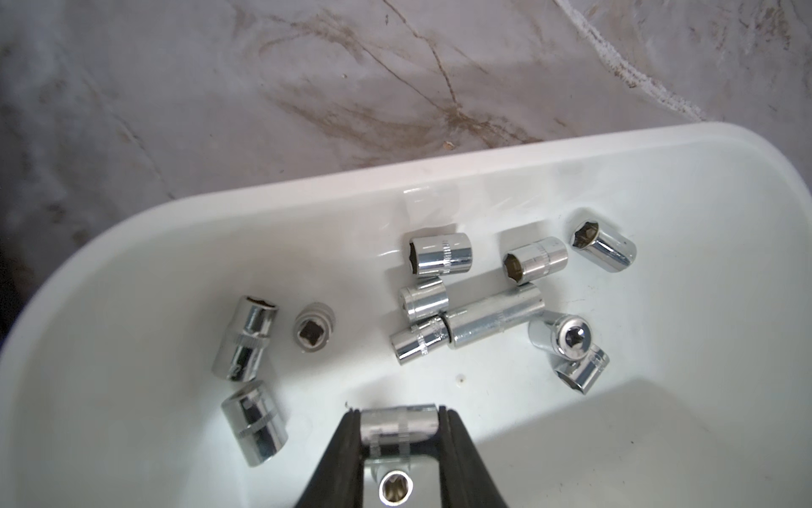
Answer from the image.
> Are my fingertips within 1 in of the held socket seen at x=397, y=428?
yes
